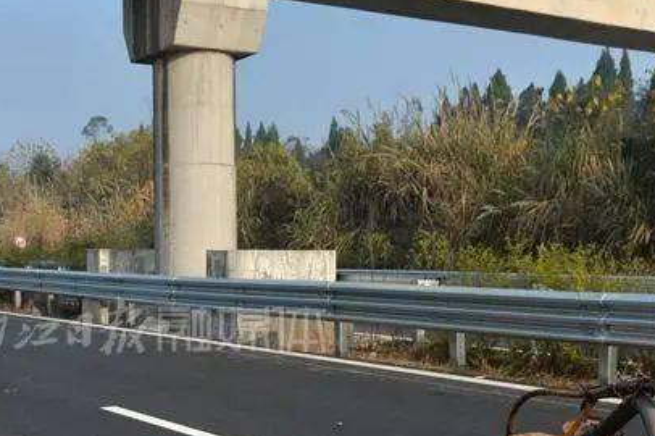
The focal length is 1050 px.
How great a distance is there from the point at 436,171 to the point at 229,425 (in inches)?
737

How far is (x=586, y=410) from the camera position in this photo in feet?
15.7

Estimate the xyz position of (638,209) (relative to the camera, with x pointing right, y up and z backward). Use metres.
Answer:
(6.93, 0.11, -25.37)

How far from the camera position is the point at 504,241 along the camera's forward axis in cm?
2540

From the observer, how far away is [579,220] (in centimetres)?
2557

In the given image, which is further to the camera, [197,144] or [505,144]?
[505,144]

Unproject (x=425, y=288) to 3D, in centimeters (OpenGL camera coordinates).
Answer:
(106, -79, -1190)

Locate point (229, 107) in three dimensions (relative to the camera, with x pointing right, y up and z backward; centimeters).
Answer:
(-163, 181, -1751)

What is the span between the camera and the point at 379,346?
45.2 ft

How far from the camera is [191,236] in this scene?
17.5 m

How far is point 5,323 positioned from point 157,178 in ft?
13.3

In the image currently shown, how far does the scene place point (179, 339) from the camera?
50.3 ft

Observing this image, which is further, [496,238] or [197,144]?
[496,238]

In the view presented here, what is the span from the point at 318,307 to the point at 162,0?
627 centimetres

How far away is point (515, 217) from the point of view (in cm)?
2550

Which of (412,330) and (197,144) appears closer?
(412,330)

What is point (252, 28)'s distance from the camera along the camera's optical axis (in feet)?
56.8

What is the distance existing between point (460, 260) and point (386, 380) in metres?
12.1

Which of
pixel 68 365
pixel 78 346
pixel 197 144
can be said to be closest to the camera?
pixel 68 365

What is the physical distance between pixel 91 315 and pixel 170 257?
8.48 ft

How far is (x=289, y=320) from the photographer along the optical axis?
1442 cm

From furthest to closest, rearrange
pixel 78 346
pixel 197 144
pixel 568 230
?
pixel 568 230 > pixel 197 144 > pixel 78 346

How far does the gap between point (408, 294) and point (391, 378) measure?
1.41m
